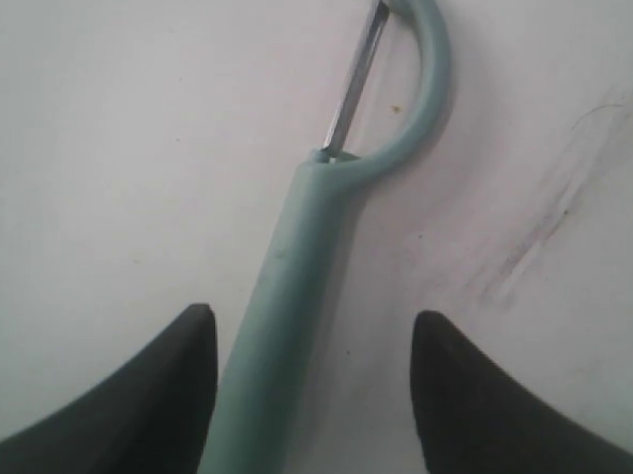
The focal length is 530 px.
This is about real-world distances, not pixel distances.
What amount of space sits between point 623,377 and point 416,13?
0.407 ft

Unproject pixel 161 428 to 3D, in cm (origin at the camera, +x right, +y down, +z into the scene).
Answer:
(-2.3, 2.9, 8.2)

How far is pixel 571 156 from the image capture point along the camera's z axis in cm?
15.9

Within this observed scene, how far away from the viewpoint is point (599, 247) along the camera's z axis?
0.521 ft

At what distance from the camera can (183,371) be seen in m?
0.093

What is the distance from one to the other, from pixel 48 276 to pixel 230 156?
0.216ft

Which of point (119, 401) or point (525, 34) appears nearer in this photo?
point (119, 401)

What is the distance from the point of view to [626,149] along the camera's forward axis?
158mm

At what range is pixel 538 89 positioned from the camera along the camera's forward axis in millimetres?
159

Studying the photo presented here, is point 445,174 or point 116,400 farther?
point 445,174

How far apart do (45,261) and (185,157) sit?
0.053 meters

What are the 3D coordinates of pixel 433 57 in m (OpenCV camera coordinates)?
(0.035, -0.054, 0.157)

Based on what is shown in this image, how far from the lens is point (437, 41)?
0.156 metres

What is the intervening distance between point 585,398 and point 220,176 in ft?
0.417

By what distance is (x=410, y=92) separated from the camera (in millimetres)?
160

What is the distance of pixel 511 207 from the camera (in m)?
0.159

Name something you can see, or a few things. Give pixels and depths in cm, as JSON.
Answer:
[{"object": "peeler", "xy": [292, 296], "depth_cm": 14.8}]
